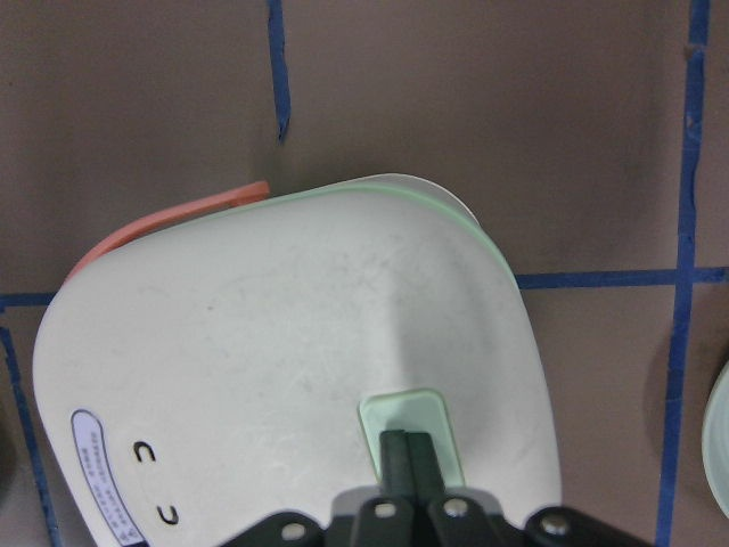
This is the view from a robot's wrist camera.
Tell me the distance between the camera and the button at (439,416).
164 mm
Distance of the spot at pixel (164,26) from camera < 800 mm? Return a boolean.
true
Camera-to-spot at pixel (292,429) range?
177 mm
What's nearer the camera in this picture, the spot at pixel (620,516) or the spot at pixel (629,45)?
the spot at pixel (629,45)
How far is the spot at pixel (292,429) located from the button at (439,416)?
50 mm
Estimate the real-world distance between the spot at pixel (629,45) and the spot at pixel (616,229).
106 mm
